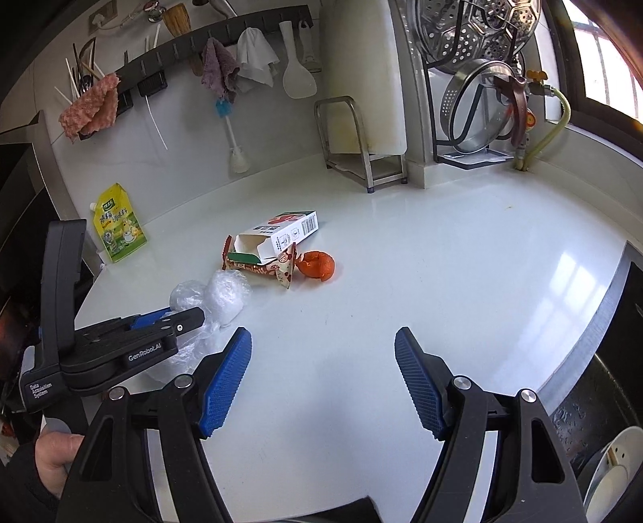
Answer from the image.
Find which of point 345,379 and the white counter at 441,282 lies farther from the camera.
white counter at 441,282
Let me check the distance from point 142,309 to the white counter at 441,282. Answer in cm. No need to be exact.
39
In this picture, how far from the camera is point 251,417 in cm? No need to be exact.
16
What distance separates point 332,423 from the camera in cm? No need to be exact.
14
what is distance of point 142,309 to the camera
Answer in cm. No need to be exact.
29
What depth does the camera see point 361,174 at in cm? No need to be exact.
41
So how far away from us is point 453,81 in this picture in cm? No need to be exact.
23
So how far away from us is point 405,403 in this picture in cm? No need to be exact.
14
